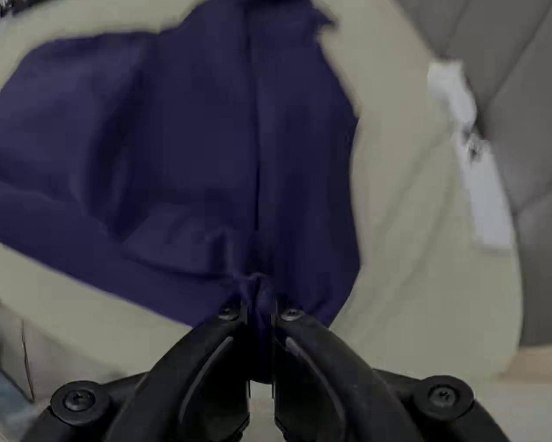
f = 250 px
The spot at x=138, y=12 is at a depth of 27.2cm.
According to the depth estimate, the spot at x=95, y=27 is 25.5cm from the camera.
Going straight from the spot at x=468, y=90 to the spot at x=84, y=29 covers 62.4cm.
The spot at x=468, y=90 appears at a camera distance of 23.8cm.
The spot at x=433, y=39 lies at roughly 34.1cm from the camera.
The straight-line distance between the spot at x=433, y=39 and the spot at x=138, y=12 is 56.4cm.
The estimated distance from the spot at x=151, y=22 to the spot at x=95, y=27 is 12.7cm.
